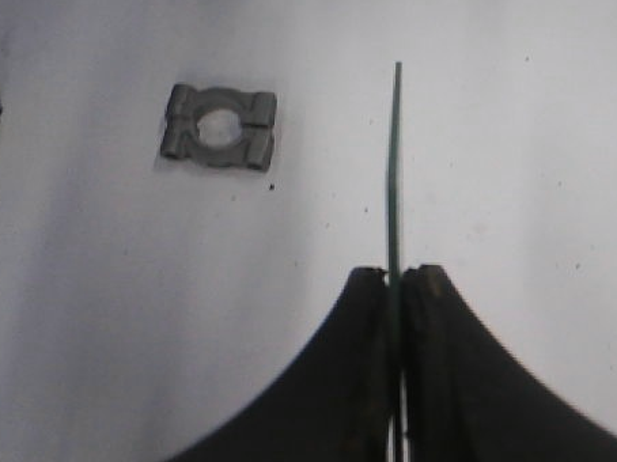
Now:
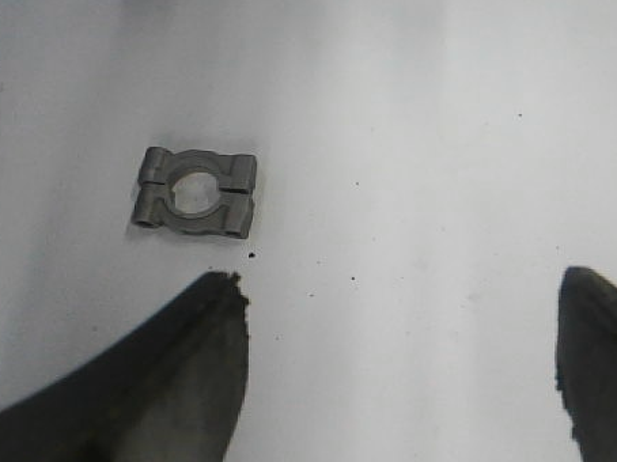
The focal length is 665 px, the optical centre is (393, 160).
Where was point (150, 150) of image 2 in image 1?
[176, 87]
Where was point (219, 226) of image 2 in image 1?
[241, 159]
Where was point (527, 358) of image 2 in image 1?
[529, 285]
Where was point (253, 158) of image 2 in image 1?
[273, 95]
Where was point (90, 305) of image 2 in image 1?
[121, 228]
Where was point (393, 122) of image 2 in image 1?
[406, 66]
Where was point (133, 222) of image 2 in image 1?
[161, 154]
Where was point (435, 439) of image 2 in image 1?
hidden
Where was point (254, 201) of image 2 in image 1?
[274, 136]
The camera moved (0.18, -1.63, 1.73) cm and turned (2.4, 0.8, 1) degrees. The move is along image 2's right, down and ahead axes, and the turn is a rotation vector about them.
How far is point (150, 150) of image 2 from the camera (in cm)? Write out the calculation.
Match in image 1: (176, 87)
Lens distortion: small
With the camera's turn undone = (176, 87) rotated by (-2.4, -0.8, -1) degrees = (165, 119)
Disparity in y = 119 - 150 = -31 px
Pixels from centre = 119 - 160 = -41 px
Depth = (focal length * move down - pixels from centre * move ahead) / disparity = (665 * (-1.63) - (-41) * 1.73) / (-31) = (-1083.95 - (-70.93)) / (-31) = -1013.02 / (-31) = 32.7 cm
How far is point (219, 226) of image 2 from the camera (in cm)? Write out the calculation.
Match in image 1: (241, 159)
Lens distortion: small
With the camera's turn undone = (241, 159) rotated by (-2.4, -0.8, -1) degrees = (231, 190)
Disparity in y = 190 - 226 = -36 px
Pixels from centre = 190 - 160 = 30 px
Depth = (focal length * move down - pixels from centre * move ahead) / disparity = (665 * (-1.63) - 30 * 1.73) / (-36) = (-1083.95 - 51.9) / (-36) = -1135.85 / (-36) = 31.6 cm
